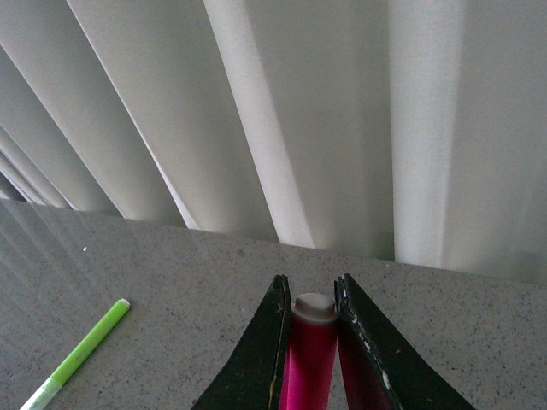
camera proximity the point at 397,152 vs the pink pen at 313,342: pink pen at 313,342
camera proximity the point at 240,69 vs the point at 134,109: point at 240,69
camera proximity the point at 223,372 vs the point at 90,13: point at 223,372
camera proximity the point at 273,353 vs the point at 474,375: point at 273,353
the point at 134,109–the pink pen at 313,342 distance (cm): 34.3
